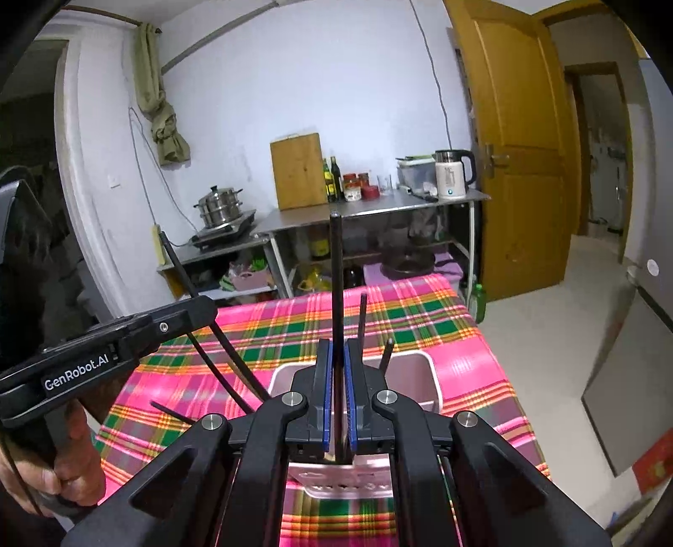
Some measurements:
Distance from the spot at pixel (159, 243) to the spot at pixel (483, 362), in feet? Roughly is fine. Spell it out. Five feet.
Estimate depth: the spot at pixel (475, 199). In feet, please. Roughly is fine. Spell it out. Three feet.
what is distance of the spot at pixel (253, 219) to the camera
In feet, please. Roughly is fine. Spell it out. Five feet.
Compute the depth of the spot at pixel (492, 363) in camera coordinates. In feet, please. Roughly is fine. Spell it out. One foot.
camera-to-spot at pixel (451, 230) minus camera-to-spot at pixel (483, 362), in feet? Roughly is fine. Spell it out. Four feet.
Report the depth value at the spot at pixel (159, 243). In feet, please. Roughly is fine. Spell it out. Four feet.
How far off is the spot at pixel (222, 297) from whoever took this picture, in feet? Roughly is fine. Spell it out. Four feet.
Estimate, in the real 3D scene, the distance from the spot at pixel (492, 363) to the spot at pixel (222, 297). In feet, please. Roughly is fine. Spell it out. Four feet.
